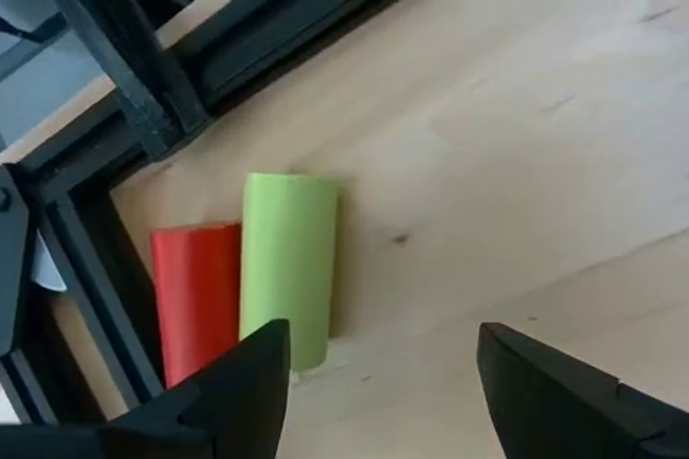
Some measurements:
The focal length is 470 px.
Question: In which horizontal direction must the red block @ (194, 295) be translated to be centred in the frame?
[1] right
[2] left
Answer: 1

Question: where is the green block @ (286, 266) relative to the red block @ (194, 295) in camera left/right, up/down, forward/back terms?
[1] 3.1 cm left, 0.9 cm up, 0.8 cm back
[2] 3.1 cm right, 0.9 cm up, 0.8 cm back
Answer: 2

